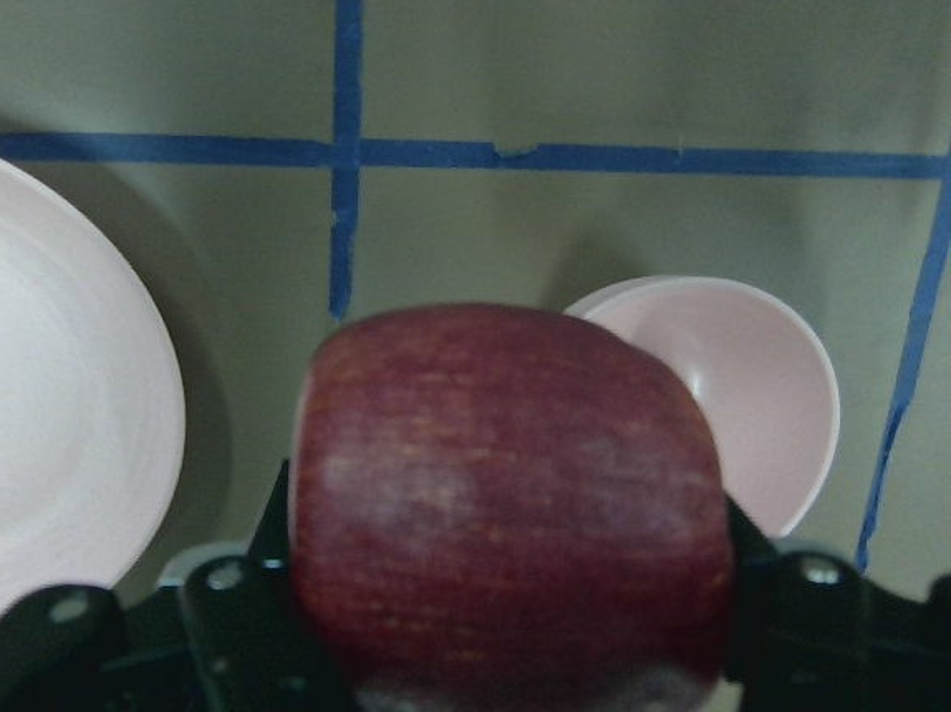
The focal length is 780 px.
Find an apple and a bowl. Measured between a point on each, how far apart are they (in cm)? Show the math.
Apple: at (511, 542), depth: about 10.7 cm
Bowl: at (749, 360), depth: about 30.3 cm
Gap across the image: about 11.3 cm
Depth gap = 30.3 - 10.7 = 19.6 cm
Straight-line distance = sqrt(gap across the image^2 + depth gap^2) = sqrt(11.3^2 + 19.6^2) = 22.6 cm
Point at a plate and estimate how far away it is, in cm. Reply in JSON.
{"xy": [40, 401], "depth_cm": 28.9}
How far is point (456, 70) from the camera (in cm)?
28.1
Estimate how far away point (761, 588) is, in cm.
11.1
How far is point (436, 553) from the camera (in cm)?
10.6
